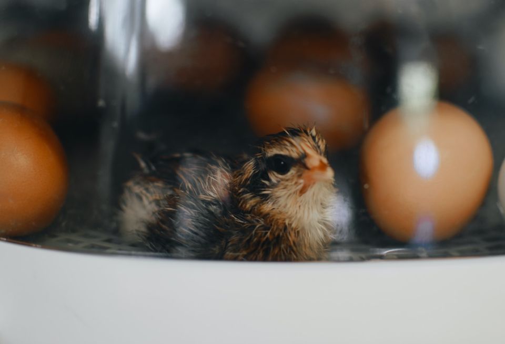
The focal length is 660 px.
Let's figure out how wide the blurred egg @ (425, 173) is. Give it in millimetres. Leave out the unit. Answer: 43
Tell me the distance from the viewpoint to the blurred egg @ (425, 173). Give it in millimetres. Leave out the unit. Answer: 211
